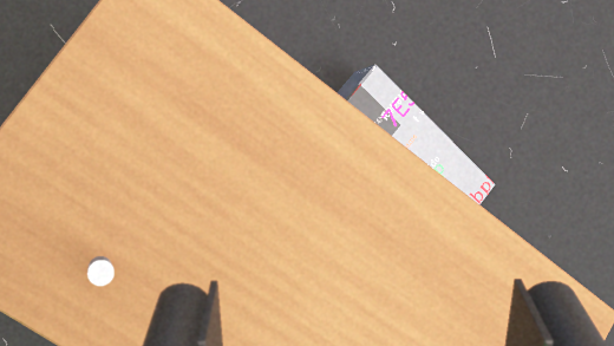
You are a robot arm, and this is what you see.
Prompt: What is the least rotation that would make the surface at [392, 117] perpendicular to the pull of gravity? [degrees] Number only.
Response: 0

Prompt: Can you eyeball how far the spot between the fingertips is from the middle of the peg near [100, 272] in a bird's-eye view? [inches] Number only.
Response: 1.5

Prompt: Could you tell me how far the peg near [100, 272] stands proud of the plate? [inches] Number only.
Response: 0.3

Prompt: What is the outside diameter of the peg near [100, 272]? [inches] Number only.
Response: 0.2

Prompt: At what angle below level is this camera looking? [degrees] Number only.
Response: 71

